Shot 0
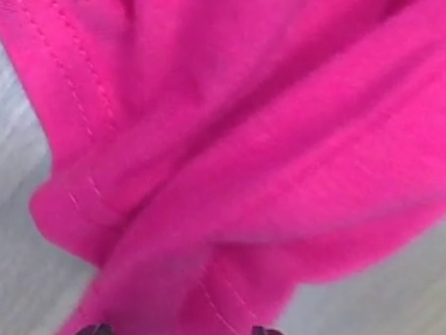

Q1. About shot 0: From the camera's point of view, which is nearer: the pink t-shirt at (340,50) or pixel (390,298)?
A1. Pretty sure it's the pink t-shirt at (340,50).

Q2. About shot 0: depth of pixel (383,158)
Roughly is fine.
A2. Somewhere near 6 inches.

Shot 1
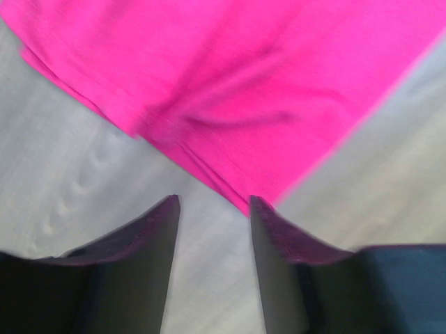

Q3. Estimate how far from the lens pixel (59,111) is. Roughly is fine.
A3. Approximately 7 inches.

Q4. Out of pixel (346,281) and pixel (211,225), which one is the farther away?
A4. Pixel (211,225) is the farther one.

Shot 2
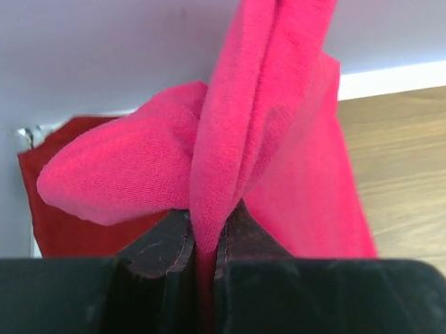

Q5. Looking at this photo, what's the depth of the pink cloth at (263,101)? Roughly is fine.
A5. 4 inches from the camera.

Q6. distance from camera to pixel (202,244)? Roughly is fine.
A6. It's about 4 inches away.

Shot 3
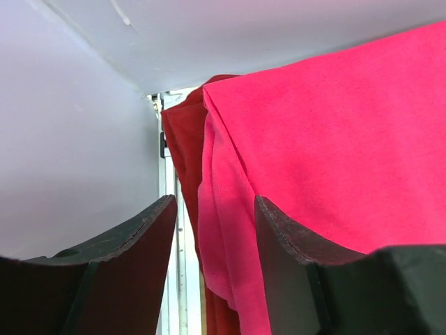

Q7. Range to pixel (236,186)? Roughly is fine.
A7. The depth is 7 inches.

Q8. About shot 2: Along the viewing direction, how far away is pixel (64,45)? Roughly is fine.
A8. I'd say 9 inches.

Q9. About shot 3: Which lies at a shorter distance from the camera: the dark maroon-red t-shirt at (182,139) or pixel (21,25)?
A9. Closer: pixel (21,25)

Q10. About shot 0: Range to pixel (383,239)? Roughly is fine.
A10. I'd estimate 7 inches.

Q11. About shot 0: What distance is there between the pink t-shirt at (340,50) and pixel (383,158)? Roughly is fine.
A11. roughly 1 inch

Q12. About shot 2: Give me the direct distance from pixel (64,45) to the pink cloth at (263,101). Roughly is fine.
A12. I'd say 8 inches.

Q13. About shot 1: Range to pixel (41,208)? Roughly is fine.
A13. Looks like 8 inches.

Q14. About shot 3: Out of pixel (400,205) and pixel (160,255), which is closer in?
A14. Pixel (160,255) is closer.

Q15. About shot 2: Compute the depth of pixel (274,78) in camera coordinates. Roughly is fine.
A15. That's 4 inches.

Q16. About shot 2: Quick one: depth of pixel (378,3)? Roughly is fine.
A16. The depth is 9 inches.

